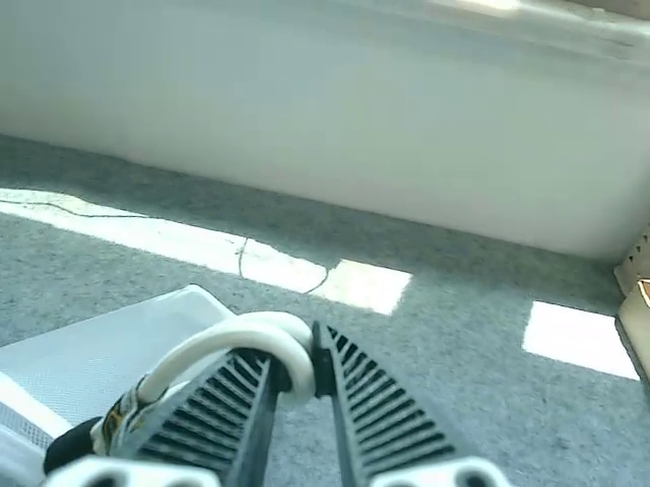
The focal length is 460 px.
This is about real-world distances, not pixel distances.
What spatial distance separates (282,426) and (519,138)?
1.266ft

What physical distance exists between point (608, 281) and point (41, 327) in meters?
0.604

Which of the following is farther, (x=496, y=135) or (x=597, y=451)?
(x=496, y=135)

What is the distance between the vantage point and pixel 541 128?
49.5cm

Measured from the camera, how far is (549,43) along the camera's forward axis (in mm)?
436

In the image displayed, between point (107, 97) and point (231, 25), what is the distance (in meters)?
0.196

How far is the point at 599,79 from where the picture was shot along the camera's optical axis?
45.4 cm

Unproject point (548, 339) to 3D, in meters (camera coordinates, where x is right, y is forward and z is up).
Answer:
(0.215, 0.465, -0.097)

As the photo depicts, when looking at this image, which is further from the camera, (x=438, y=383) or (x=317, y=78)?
(x=317, y=78)

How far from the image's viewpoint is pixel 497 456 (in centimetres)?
36.0

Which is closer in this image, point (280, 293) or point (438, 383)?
point (438, 383)

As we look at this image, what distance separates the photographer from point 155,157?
0.608 metres

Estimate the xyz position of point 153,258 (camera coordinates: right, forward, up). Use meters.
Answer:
(-0.190, 0.475, -0.015)

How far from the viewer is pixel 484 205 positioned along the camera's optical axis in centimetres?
56.5

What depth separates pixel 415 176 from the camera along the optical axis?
0.558 metres

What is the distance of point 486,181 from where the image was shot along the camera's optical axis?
0.545 m

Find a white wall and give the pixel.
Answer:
(325,112)

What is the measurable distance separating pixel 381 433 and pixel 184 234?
46.1 centimetres
